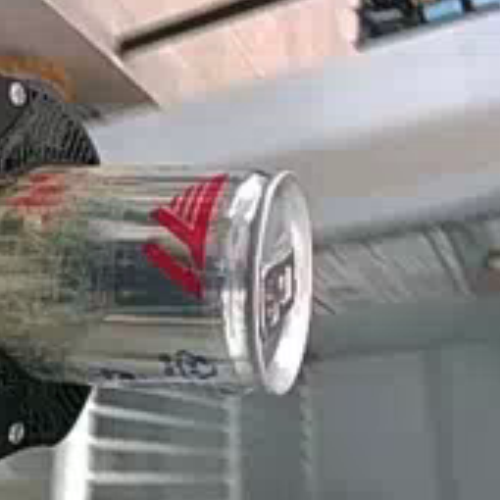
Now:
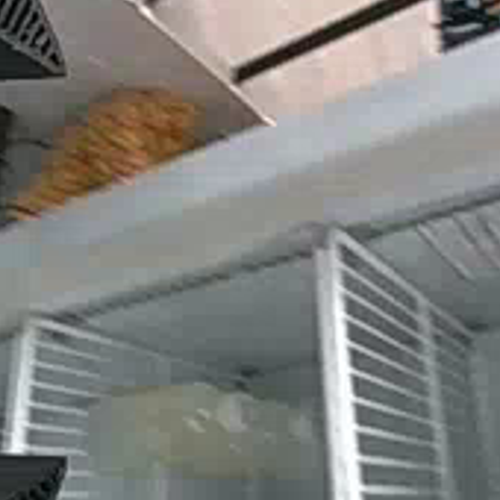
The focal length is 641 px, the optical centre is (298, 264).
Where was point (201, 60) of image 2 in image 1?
[80, 28]
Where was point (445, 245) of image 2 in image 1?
hidden
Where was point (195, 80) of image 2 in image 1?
[73, 49]
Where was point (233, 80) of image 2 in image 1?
[117, 53]
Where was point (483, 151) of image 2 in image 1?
hidden
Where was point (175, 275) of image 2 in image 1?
out of view
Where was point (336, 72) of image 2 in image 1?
[240, 50]
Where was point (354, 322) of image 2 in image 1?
hidden
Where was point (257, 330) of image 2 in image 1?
hidden
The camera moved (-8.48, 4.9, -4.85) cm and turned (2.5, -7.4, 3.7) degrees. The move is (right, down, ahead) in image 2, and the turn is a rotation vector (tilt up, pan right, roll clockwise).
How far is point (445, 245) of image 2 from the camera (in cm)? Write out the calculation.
In image 1: hidden, so can't triangulate
Depth by eye ≈ 45.8 cm
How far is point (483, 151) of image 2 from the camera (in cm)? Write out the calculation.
In image 1: hidden, so can't triangulate
Depth by eye ≈ 34.4 cm
